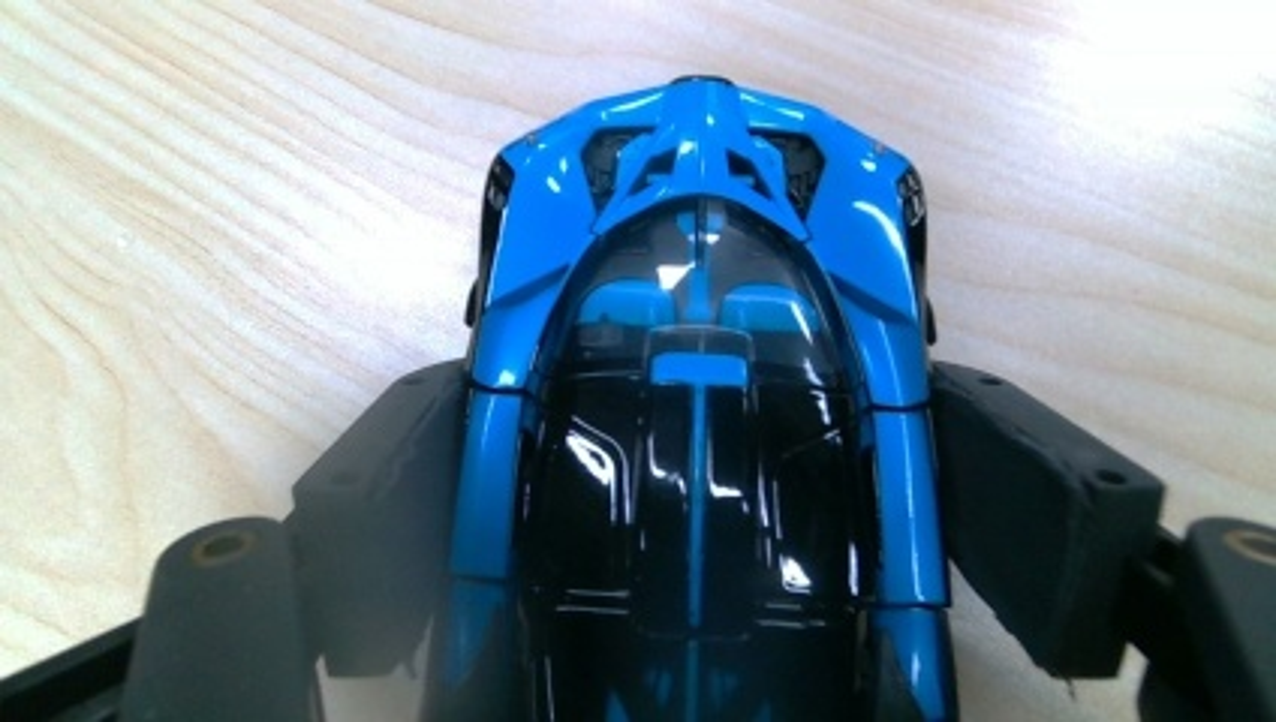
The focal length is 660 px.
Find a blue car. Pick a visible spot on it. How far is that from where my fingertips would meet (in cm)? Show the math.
Where the fingertips would meet: pixel (688, 410), depth ~ 11.2 cm
Blue car: pixel (696, 564), depth ~ 7.1 cm
Ahead = object depth - fingertip depth = 7.1 - 11.2 = -4.1 cm
Right of the fingertips ~ -0.2 cm
Down from the fingertips ~ 1.4 cm
Straight-line distance = sqrt(ahead**2 + right**2 + down**2) = sqrt((-4.1)**2 + (-0.2)**2 + 1.4**2) = 4.3 cm
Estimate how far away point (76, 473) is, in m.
0.113
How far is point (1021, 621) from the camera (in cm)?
6.9
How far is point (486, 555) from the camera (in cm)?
7.4
